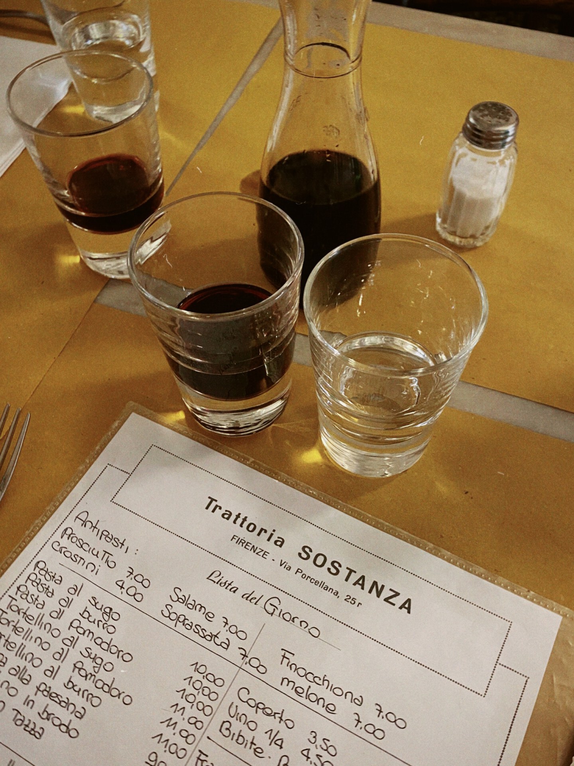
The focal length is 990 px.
Query: 30 cm — is the metal shaker cap closer than that to the camera?
Result: no
Query: 20 cm — is the glass of red wine @ 222,304 closer than that to the camera?
Result: no
Query: 30 cm — is the salt shaker closer than that to the camera?
Result: no
Query: 27 cm — is the empty water glass @ 389,346 closer than that to the camera?
Result: no
Query: 30 cm — is the point at 478,241 closer than that to the camera?
Result: no
Query: 89 cm — is the point at 391,628 closer than that to the camera?
Result: yes
Query: Identify whichever of the point at 241,34 and the point at 395,589 lies farther from the camera.
Result: Farther: the point at 241,34
Query: Roughly how far is the glass of red wine @ 222,304 from the metal shaker cap @ 490,125 in the actual scene? [cm]
Result: I get 16.4 cm.
